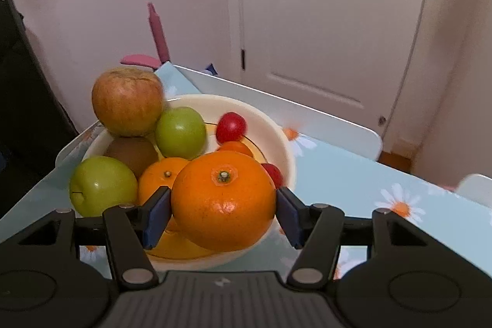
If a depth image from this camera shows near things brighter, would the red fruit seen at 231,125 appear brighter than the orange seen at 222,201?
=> No
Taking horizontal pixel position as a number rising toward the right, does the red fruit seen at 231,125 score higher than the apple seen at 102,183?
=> Yes
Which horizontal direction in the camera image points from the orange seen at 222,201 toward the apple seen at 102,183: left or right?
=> Left
